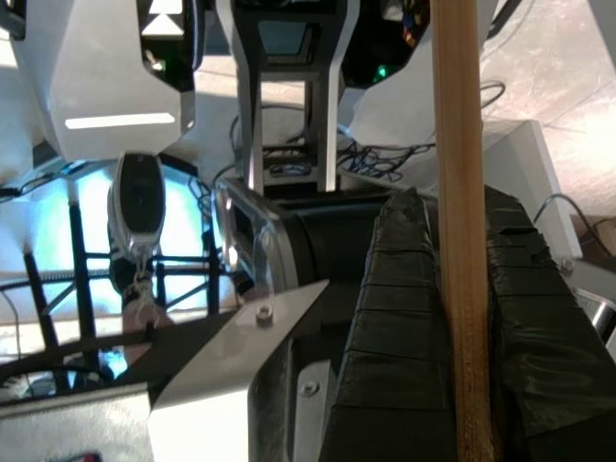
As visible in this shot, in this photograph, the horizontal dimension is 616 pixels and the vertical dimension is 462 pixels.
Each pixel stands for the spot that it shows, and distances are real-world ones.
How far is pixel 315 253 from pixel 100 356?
0.505ft

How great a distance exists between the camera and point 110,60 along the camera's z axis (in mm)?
684

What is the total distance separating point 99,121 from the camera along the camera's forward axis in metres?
0.78

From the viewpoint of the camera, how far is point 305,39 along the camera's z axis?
68.6cm

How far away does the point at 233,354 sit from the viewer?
33.2 cm

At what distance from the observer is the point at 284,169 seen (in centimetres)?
77.0

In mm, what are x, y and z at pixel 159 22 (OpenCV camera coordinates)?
(-161, -231, 691)

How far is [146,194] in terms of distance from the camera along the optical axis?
1.202ft

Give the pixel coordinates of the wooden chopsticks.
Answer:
[459,89]

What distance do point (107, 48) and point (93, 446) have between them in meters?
0.47

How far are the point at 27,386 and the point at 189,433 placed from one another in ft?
0.27

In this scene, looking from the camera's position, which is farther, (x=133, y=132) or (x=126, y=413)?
(x=133, y=132)

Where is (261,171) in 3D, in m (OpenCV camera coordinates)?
(-0.055, -0.071, 0.737)

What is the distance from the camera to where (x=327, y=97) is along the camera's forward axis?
0.72 metres

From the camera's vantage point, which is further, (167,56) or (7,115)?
(7,115)

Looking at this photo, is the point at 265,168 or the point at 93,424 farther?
the point at 265,168

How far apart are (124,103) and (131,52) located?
95 mm

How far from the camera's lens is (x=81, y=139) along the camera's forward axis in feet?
2.66
